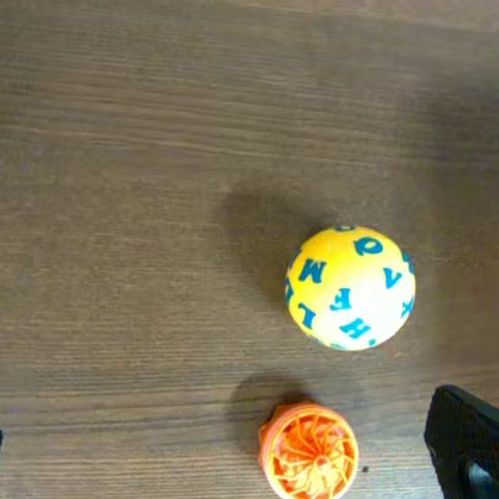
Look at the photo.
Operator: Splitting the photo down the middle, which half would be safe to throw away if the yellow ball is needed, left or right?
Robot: Left
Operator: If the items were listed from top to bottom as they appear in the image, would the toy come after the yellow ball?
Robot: Yes
